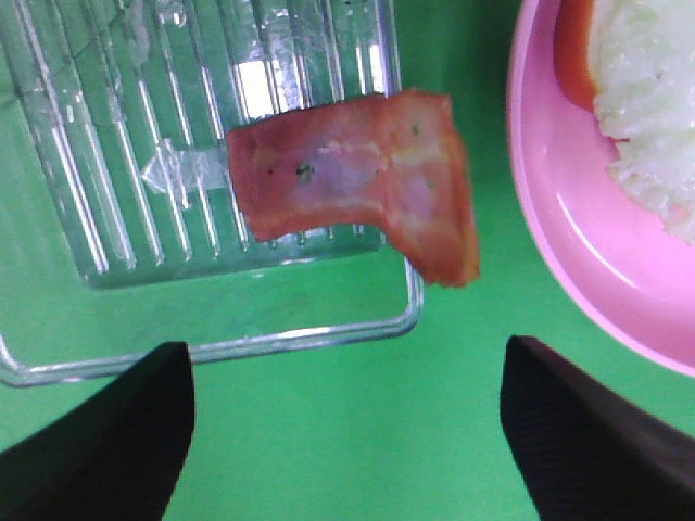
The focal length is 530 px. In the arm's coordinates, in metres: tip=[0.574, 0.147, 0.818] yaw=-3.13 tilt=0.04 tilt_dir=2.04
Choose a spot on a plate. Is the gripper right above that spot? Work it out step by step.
Plate: pixel (626, 271)
Where the gripper would land: (338, 232)
Gap right in the image ≈ 0.105 m
Gap up in the image ≈ -0.009 m
Image right, in the arm's axes = (cos(yaw), sin(yaw)) = (cos(-3.13), sin(-3.13)) = (-1.000, -0.012)
Image up, in the arm's axes = (-sin(yaw), cos(yaw)) = (0.012, -1.000)
Move = gap right × image right + gap up × image up = 0.105 × (-1.000, -0.012) + (-0.009) × (0.012, -1.000) = (-0.105, 0.008) m
Target = tip + move = (0.574, 0.147) + (-0.105, 0.008) = (0.469, 0.155) m
Distance to move = √((-0.105)² + 0.008²) = 0.105 m
Lined up (within 0.02 m)? 0.105 ≥ 0.02, so no
